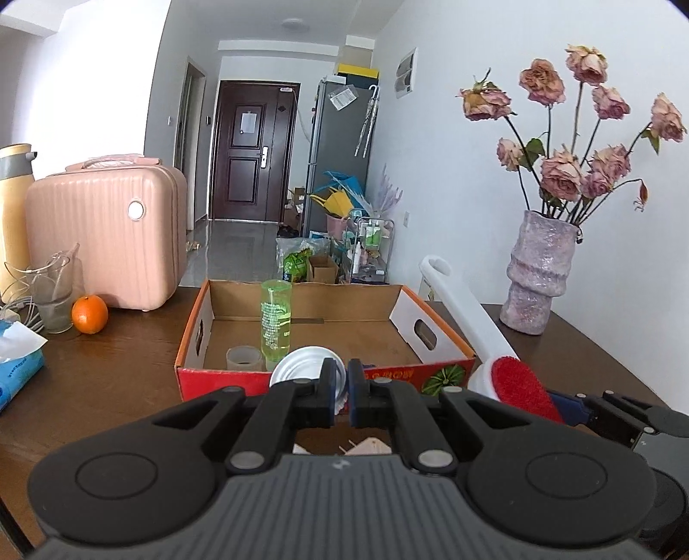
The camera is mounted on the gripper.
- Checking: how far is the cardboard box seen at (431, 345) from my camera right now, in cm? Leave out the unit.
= 44.8
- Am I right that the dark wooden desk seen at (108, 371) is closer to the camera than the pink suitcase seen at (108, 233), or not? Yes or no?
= Yes
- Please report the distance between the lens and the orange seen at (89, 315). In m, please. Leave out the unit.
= 0.370
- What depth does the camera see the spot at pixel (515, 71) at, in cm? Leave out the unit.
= 84.6
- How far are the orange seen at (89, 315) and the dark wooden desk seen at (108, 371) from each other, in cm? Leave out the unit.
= 10.7
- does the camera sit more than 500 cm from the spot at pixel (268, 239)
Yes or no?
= No
